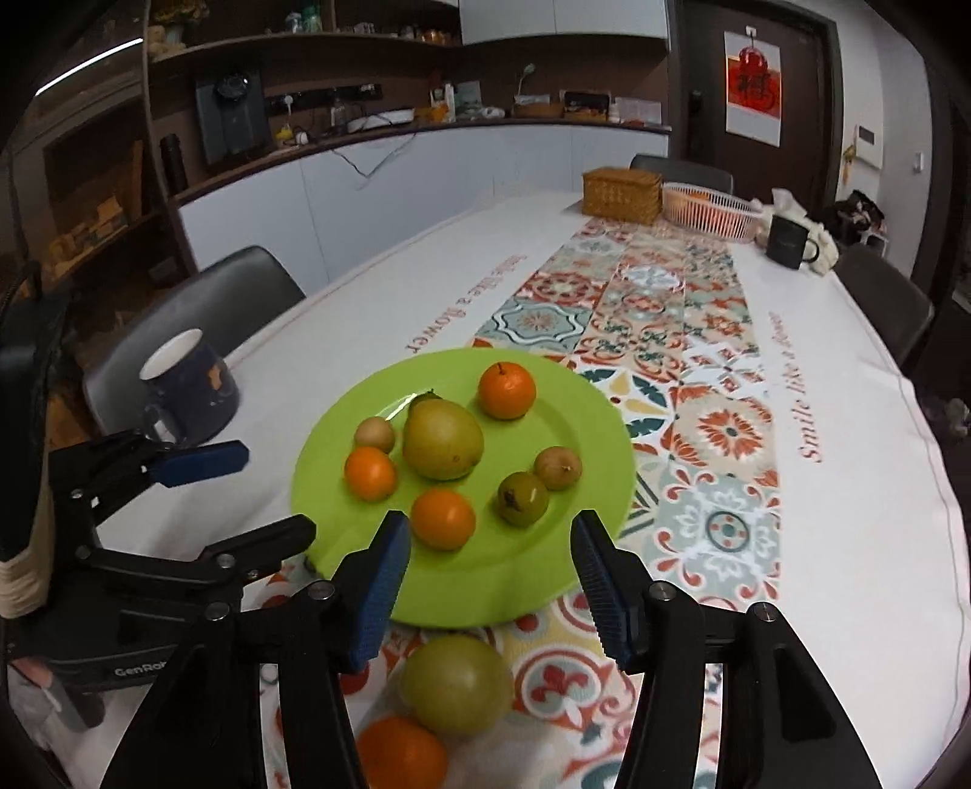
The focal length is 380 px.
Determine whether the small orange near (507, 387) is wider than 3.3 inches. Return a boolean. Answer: False
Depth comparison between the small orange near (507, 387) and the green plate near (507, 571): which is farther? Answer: The small orange
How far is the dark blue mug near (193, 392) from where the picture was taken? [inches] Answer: 10.0 inches
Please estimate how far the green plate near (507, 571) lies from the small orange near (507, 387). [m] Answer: 0.121 meters
